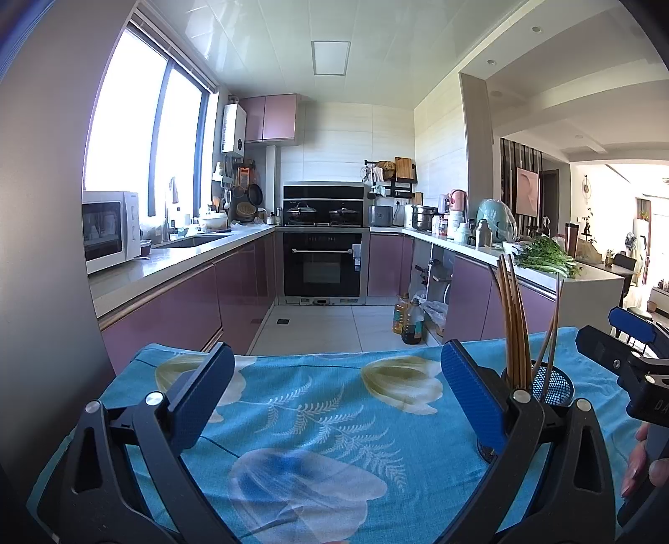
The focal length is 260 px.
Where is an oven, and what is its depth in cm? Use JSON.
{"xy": [324, 263], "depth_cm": 245.8}
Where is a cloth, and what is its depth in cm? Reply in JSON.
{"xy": [340, 446], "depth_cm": 23.2}
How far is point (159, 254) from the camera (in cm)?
86.8
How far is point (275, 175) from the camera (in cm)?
271.3
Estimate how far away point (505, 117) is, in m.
2.20
